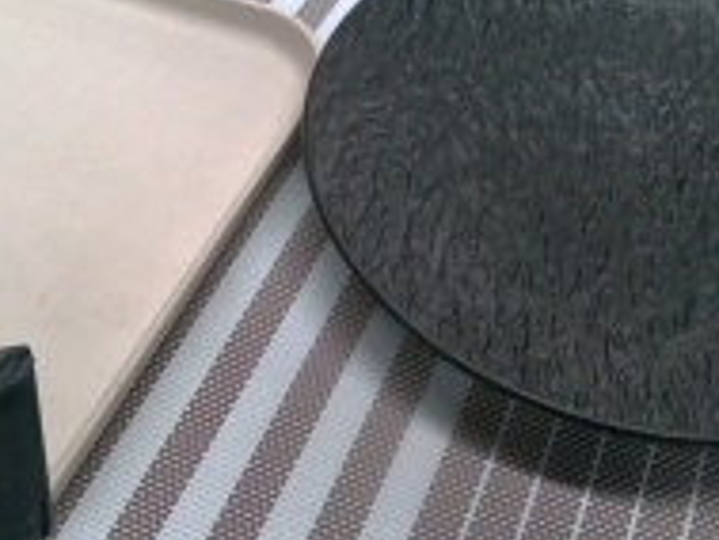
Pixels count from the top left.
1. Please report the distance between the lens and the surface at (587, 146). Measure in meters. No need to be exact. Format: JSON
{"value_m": 0.26}
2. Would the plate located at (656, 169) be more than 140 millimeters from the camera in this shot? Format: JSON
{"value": true}
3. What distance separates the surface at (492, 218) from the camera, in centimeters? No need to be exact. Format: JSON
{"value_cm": 24}
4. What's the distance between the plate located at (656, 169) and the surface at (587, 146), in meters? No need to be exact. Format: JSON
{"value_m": 0.02}
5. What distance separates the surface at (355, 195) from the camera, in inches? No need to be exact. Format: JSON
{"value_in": 9}
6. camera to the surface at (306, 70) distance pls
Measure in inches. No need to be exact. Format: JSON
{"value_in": 11}
